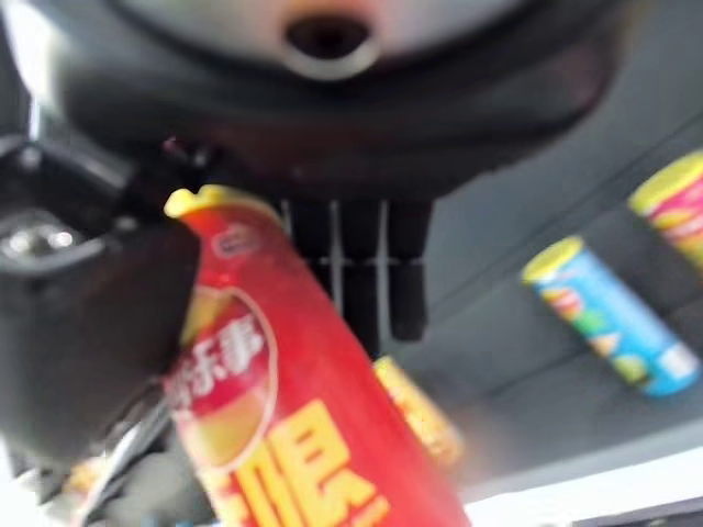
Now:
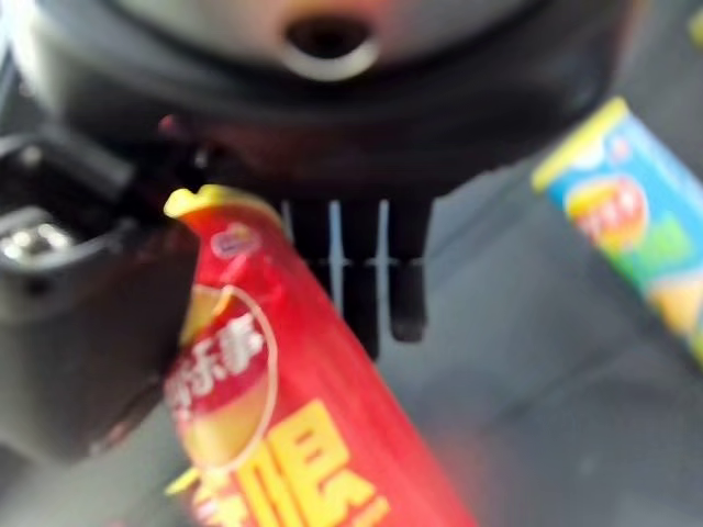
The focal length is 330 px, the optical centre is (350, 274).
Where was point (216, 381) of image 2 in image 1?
moved
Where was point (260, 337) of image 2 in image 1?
moved
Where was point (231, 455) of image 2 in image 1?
moved
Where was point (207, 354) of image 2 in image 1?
moved
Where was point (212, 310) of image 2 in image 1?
moved
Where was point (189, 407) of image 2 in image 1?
on the gripper
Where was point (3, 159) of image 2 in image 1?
on the gripper
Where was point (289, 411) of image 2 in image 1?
moved
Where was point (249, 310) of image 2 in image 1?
moved
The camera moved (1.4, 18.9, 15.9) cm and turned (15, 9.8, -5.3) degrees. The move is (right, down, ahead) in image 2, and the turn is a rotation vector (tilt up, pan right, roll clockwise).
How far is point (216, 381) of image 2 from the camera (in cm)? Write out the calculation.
Same point in image 1: it moved, so can't triangulate
Depth by eye: about 7.8 cm
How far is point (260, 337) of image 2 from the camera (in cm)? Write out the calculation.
Same point in image 1: it moved, so can't triangulate
Depth by eye: about 7.9 cm
